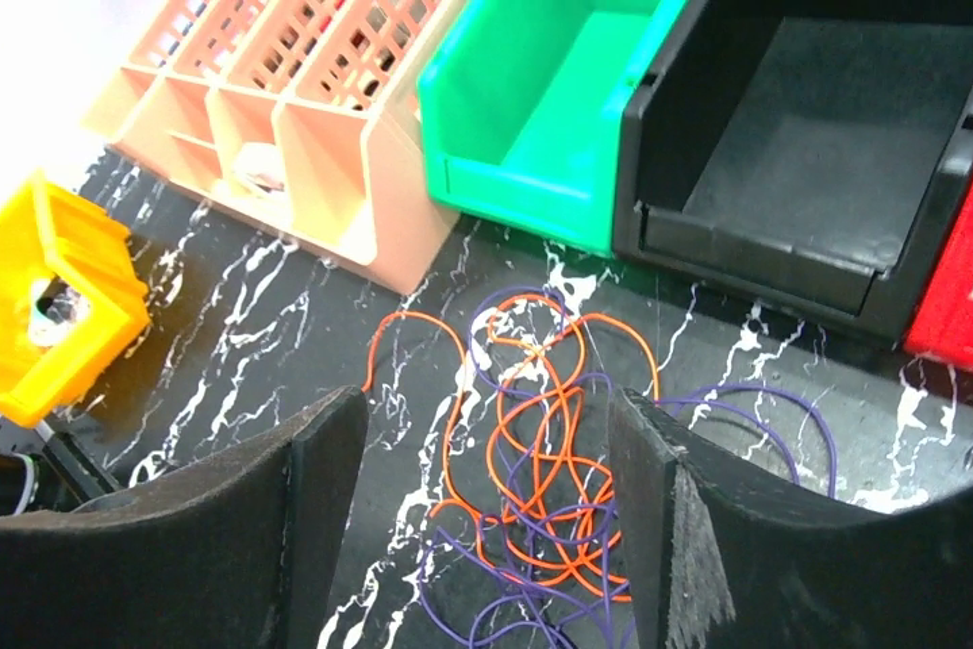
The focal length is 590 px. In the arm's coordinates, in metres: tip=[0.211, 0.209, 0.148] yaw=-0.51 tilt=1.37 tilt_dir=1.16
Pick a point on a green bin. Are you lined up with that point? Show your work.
Green bin: pixel (538, 66)
Spot straight below the gripper: (627, 495)
Error right in the image ≈ -0.021 m
Error up in the image ≈ 0.252 m
Image right, in the arm's axes = (cos(yaw), sin(yaw)) = (cos(-0.51), sin(-0.51)) = (0.873, -0.488)
Image up, in the arm's axes = (-sin(yaw), cos(yaw)) = (0.488, 0.873)
Move = error right * image right + error up * image up = -0.021 * (0.873, -0.488) + 0.252 * (0.488, 0.873) = (0.105, 0.230) m
New position = tip + move = (0.211, 0.209) + (0.105, 0.230) = (0.316, 0.439) m
Distance to move = sqrt(0.105^2 + 0.230^2) = 0.253 m
Lined up (within 0.02 m)? 0.253 >= 0.02, so no
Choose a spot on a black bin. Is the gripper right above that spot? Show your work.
Black bin: pixel (816, 104)
Spot straight below the gripper: (627, 495)
Error right in the image ≈ 0.116 m
Error up in the image ≈ 0.175 m
Image right, in the arm's axes = (cos(yaw), sin(yaw)) = (cos(-0.51), sin(-0.51)) = (0.873, -0.488)
Image up, in the arm's axes = (-sin(yaw), cos(yaw)) = (0.488, 0.873)
Move = error right * image right + error up * image up = 0.116 * (0.873, -0.488) + 0.175 * (0.488, 0.873) = (0.187, 0.096) m
New position = tip + move = (0.211, 0.209) + (0.187, 0.096) = (0.398, 0.305) m
Distance to move = sqrt(0.187^2 + 0.096^2) = 0.210 m
Lined up (within 0.02 m)? 0.210 >= 0.02, so no
